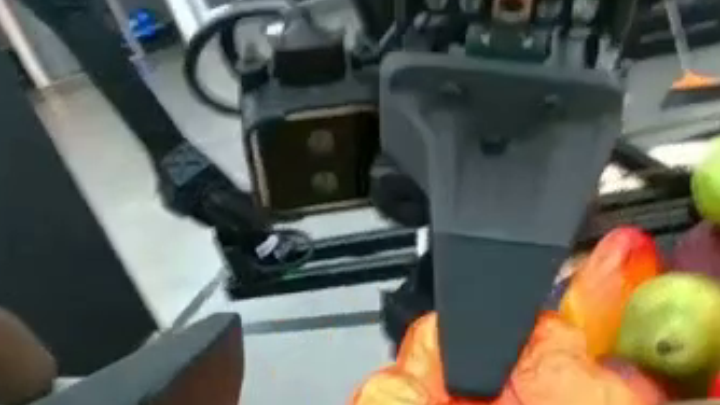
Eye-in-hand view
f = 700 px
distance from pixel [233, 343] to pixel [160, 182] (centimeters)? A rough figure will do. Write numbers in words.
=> sixty-two centimetres
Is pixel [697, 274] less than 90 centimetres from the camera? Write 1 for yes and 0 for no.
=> 1
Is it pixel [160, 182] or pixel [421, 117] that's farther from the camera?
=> pixel [160, 182]
